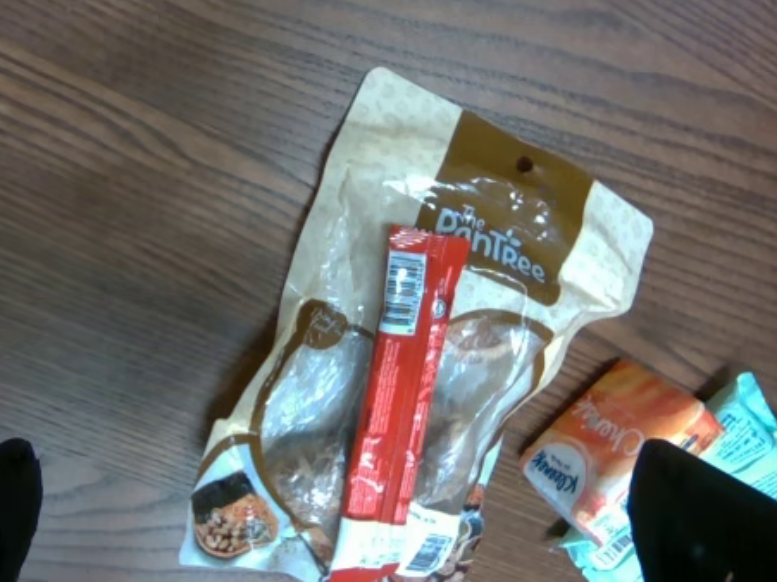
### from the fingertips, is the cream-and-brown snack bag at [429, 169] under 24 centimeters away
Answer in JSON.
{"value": true}

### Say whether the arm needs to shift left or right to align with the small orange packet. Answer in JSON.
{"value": "right"}

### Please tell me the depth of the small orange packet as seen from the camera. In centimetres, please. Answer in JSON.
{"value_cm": 25.1}

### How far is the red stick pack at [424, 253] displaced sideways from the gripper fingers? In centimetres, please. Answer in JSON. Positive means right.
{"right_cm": 3.9}

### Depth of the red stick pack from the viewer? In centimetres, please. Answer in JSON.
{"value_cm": 22.1}

